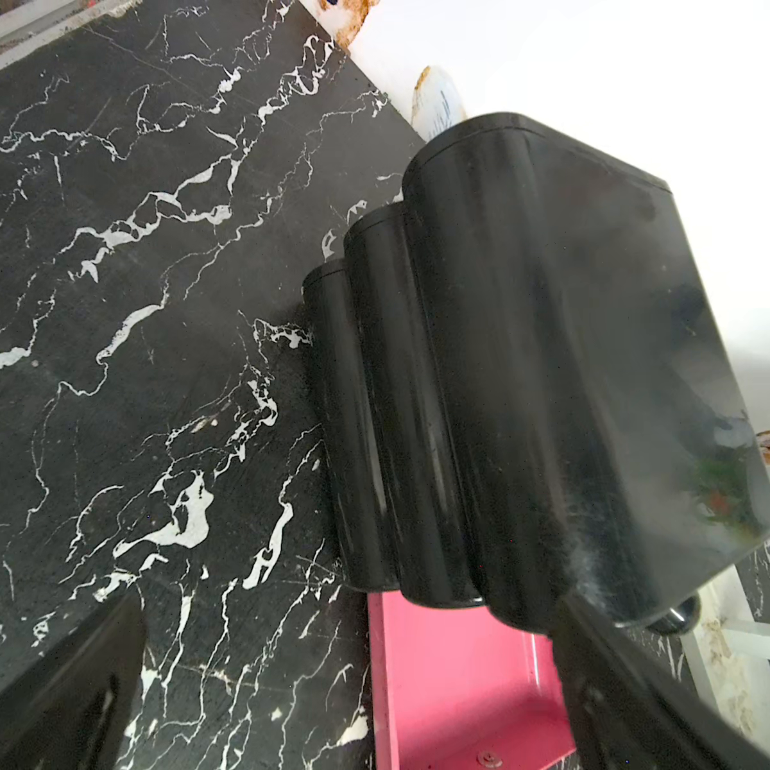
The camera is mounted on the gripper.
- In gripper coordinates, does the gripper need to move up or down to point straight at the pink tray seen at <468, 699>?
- Down.
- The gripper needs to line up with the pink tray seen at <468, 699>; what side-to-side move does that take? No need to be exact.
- Right: 8 cm.
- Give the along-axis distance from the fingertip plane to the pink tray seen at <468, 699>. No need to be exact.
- 11 cm.
